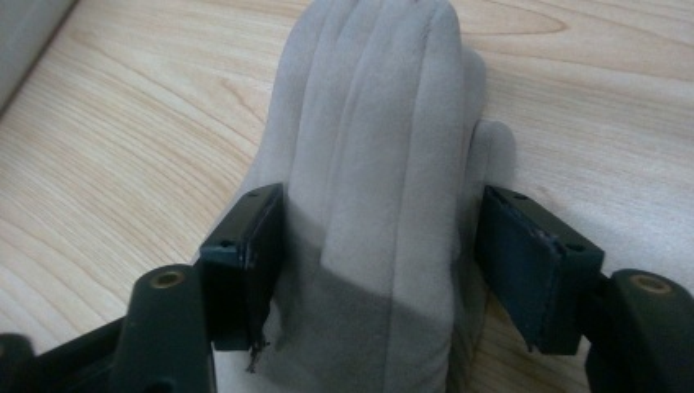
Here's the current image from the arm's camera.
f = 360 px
Measure how far pixel x=621, y=33 and pixel x=585, y=148 are from each other.
[a] 0.026 m
[b] 0.044 m
Answer: b
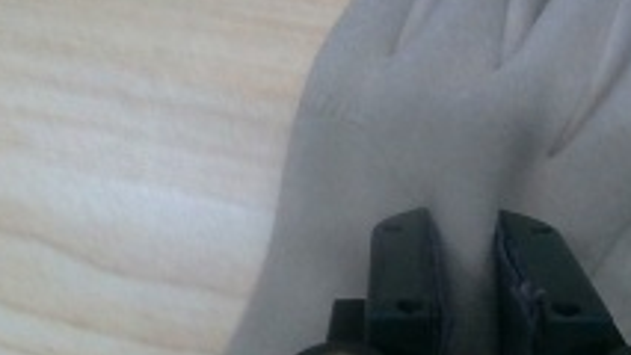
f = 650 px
Measure how far pixel x=362, y=90 and pixel x=10, y=335 are from each other.
[a] 0.081 m
[b] 0.150 m
Answer: a
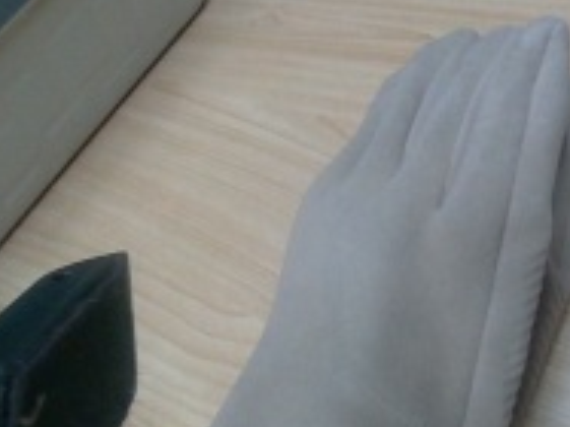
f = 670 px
Measure how far pixel x=220, y=166 and pixel x=547, y=74 are from each other.
[a] 0.299 m
[b] 1.267 m
[c] 0.615 m
[d] 0.145 m
Answer: d
